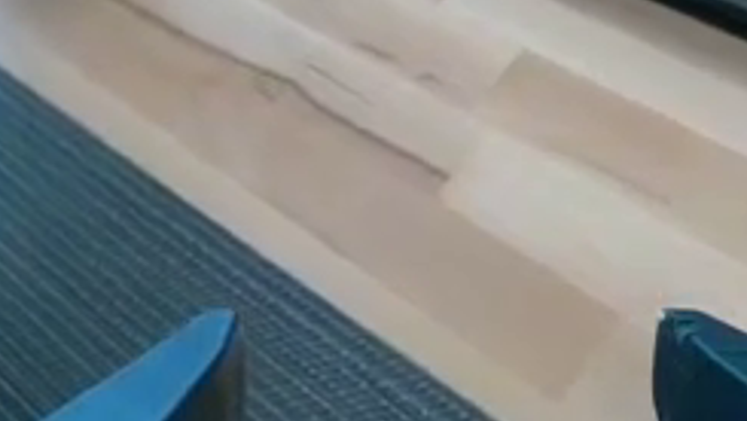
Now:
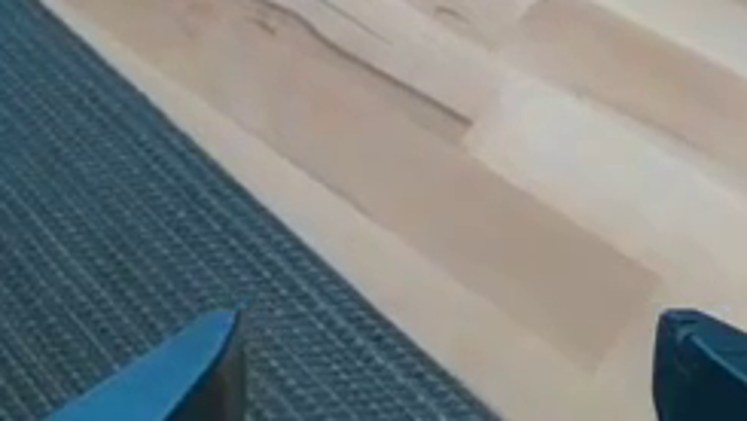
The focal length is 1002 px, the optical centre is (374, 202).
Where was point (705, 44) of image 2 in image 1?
[662, 102]
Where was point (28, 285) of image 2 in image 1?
[44, 328]
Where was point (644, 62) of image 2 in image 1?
[607, 119]
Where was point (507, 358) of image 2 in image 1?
[477, 389]
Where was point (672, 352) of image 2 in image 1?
on the gripper
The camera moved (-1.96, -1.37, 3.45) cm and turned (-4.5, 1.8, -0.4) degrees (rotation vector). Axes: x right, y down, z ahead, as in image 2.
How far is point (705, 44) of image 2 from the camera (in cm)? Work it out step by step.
In image 1: (662, 102)
Lens distortion: small
With the camera's turn undone = (662, 102) rotated by (4.5, -1.8, 0.4) degrees = (632, 25)
Shift in x = 632 − 705 = -73 px
Pixels from centre = 632 − 374 = 258 px
Depth = (focal length × move right − pixels from centre × move ahead) ÷ shift = (1002 × (-1.96) − 258 × 3.45) ÷ (-73) = (-1963.92 − 890.1) ÷ (-73) = -2854.02 ÷ (-73) = 39.1 cm
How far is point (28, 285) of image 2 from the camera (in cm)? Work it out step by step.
In image 1: (44, 328)
Lens distortion: small
With the camera's turn undone = (44, 328) rotated by (4.5, -1.8, 0.4) degrees = (10, 247)
Shift in y = 247 − 285 = -38 px
Pixels from centre = 247 − 202 = 45 px
Depth = (focal length × move down − pixels from centre × move ahead) ÷ shift = (1002 × (-1.37) − 45 × 3.45) ÷ (-38) = (-1372.74 − 155.25) ÷ (-38) = -1527.99 ÷ (-38) = 40.2 cm
